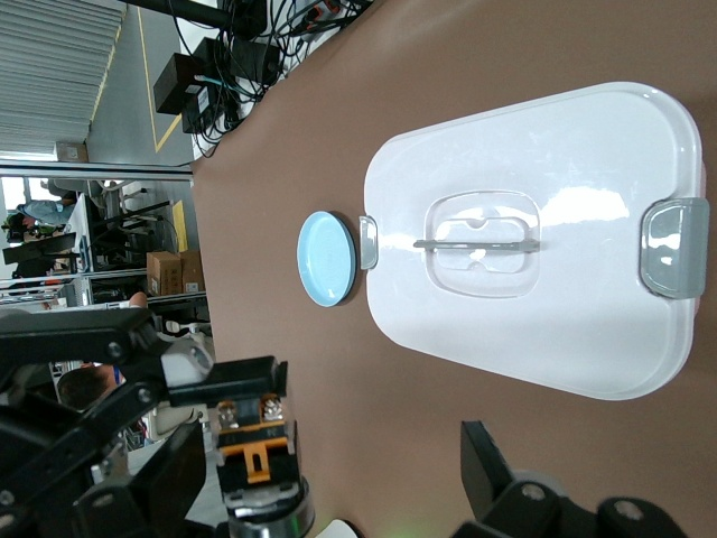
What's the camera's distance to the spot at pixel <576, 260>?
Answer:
33.1 centimeters
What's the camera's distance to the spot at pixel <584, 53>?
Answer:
45.4 centimeters
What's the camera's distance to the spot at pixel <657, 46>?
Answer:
40.6 centimeters
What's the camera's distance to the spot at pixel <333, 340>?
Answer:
85.5 centimeters
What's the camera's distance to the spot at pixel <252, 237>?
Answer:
109.7 centimeters
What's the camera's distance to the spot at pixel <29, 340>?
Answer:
26.0 centimeters
